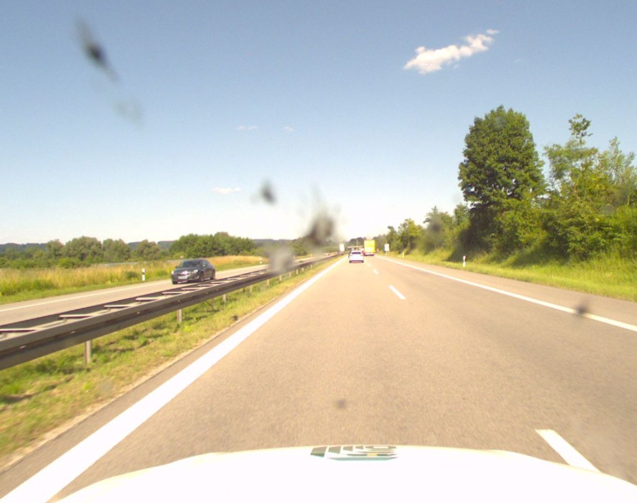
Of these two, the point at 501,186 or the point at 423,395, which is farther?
the point at 501,186

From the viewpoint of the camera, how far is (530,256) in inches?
1380

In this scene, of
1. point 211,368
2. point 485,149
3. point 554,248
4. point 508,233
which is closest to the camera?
point 211,368

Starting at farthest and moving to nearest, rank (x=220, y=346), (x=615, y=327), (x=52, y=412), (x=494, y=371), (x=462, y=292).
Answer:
(x=462, y=292) → (x=615, y=327) → (x=220, y=346) → (x=494, y=371) → (x=52, y=412)

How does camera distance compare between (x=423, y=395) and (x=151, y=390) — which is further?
(x=151, y=390)

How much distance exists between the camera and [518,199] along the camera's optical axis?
4411cm

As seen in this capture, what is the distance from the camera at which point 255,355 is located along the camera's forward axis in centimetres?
764

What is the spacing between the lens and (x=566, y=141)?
27.3 metres

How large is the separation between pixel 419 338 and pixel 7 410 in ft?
19.5

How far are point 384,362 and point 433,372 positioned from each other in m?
0.85

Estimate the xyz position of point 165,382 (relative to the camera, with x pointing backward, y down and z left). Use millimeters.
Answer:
(-6181, 1493, 1739)

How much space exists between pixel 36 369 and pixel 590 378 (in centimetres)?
678

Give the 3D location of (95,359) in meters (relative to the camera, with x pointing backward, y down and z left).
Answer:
(-7.72, 1.52, 3.16)

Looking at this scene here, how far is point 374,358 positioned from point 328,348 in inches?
38.3

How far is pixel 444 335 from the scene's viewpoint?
29.4ft

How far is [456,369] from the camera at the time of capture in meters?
6.51

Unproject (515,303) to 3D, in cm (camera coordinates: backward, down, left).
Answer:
(-1405, 139, -541)

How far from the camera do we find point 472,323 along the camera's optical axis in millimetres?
10382

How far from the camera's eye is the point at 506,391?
5.52m

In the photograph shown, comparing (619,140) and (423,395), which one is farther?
(619,140)

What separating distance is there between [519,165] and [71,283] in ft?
116

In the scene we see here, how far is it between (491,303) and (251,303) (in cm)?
659

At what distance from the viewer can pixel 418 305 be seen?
14.0m
